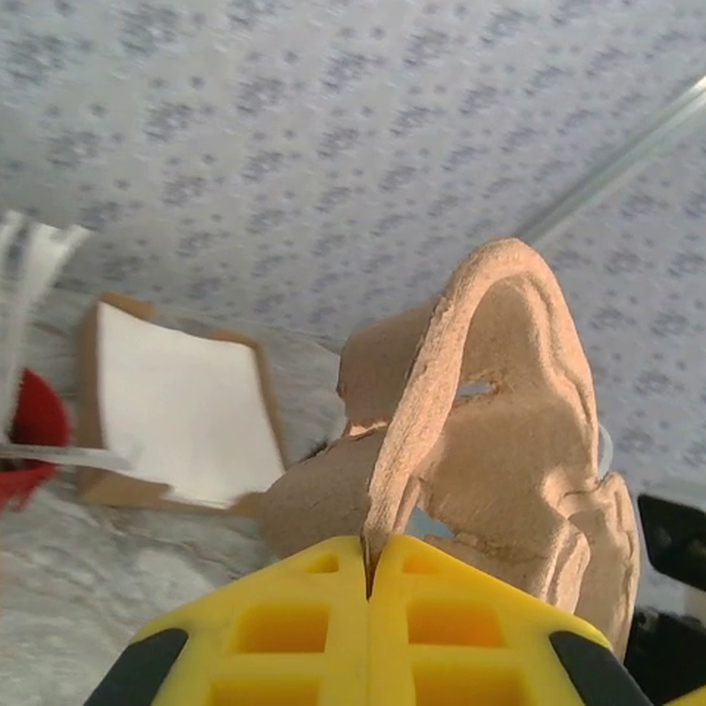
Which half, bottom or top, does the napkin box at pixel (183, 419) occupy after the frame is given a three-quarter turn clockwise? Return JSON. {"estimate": "bottom"}
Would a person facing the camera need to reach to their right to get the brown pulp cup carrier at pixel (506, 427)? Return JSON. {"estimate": "no"}
